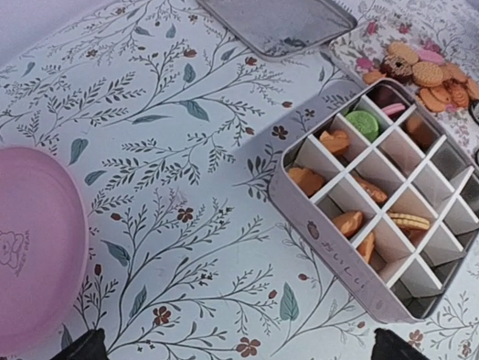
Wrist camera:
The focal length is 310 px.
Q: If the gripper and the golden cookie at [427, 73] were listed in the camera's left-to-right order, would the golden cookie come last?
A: Yes
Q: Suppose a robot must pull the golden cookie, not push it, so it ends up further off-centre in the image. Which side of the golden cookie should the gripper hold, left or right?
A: Right
